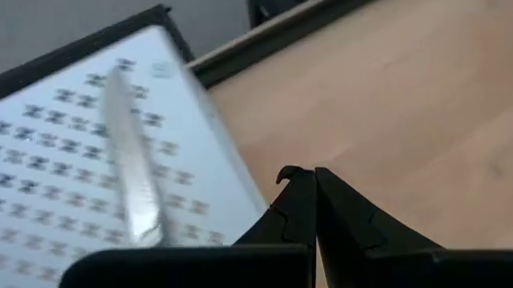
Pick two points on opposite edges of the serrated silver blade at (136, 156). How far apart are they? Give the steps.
True size ≈ 1.6 cm
Edge pixels: (115, 161), (149, 154)
Size in the image = √((149 − 115)² + (161 − 154)²) = 35 px
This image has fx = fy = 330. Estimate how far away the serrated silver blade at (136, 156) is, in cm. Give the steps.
Distance = focal length × true size ÷ size in the image = 330 × 1.6 ÷ 35 = 15.1 cm
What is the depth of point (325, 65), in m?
0.302
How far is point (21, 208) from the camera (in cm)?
14.2
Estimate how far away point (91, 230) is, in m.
0.142
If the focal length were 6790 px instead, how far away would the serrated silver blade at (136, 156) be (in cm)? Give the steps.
Distance = focal length × true size ÷ size in the image = 6790 × 1.6 ÷ 35 = 310.4 cm
